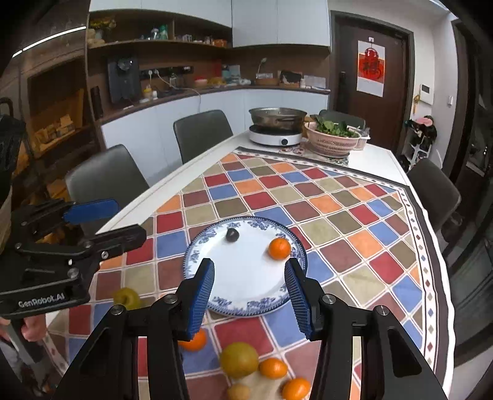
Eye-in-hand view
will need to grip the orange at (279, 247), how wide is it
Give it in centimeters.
about 3.8 cm
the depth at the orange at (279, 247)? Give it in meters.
about 0.315 m
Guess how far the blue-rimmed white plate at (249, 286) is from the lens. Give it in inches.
about 11.4 in
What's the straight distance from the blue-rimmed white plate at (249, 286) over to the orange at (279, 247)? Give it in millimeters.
about 83 mm
